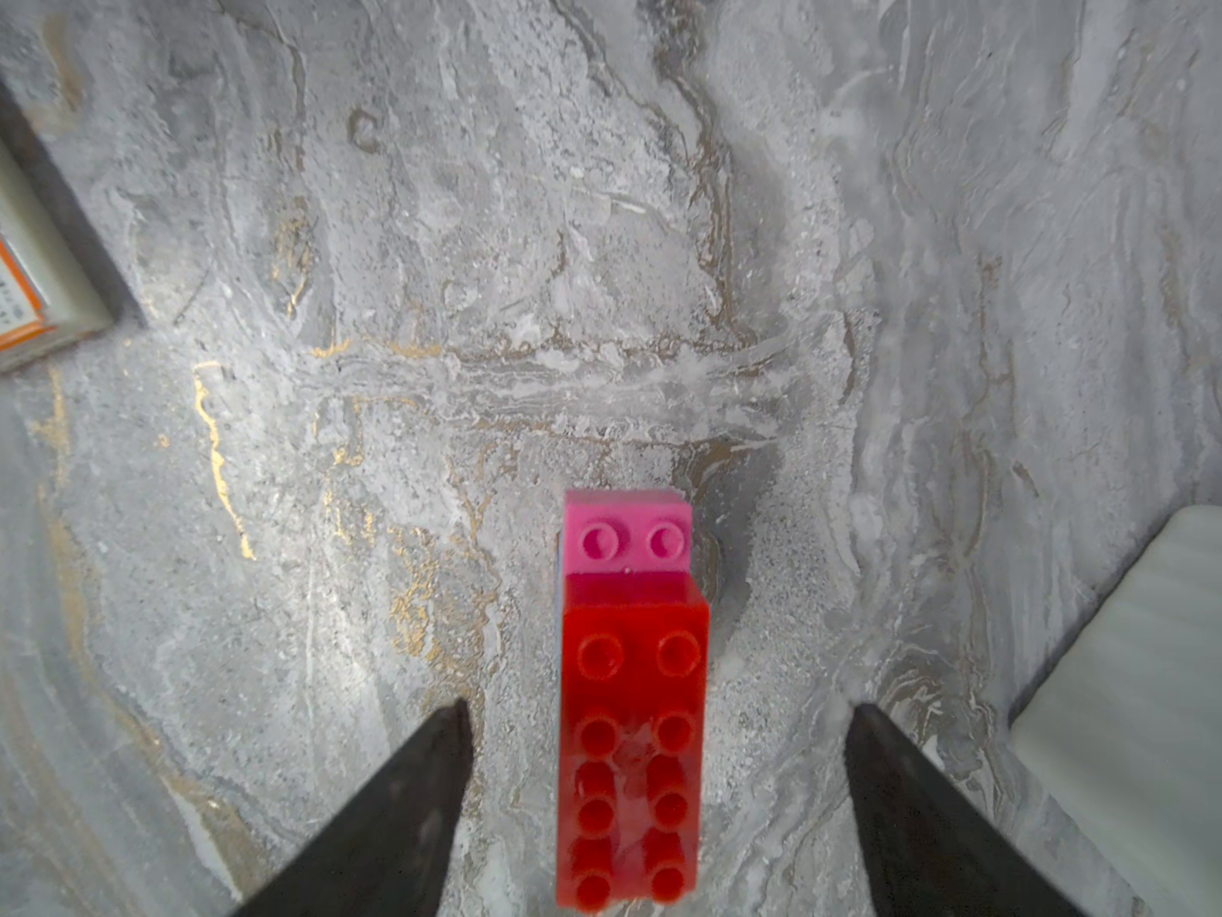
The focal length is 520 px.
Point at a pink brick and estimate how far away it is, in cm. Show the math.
Location: (629, 531)
Edges: (564, 532), (691, 532)
Size in the image = 691 - 564 = 127 px
Real size ≈ 3.0 cm
Depth = focal length · real size / size in the image = 520 · 3.0 / 127 = 12.3 cm
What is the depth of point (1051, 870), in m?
0.303
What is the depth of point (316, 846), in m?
0.065
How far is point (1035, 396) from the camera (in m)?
0.268
